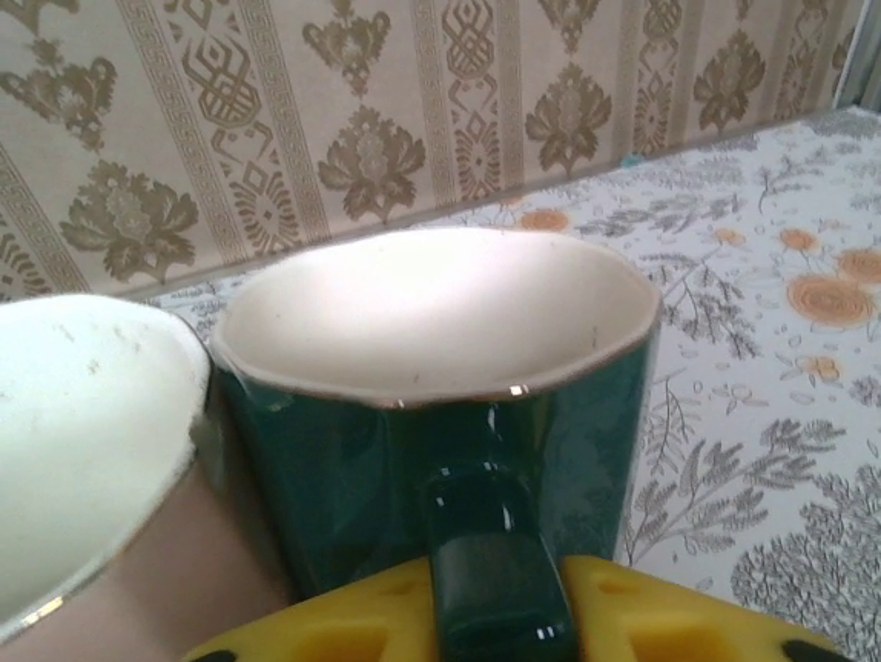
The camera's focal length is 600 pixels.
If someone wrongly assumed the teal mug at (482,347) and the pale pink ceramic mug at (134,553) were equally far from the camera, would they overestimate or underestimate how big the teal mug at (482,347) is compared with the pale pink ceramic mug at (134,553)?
underestimate

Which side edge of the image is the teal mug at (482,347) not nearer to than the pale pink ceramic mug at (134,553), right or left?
left

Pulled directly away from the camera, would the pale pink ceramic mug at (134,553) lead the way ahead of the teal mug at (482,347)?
no

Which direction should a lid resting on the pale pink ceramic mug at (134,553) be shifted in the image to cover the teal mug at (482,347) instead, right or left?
right

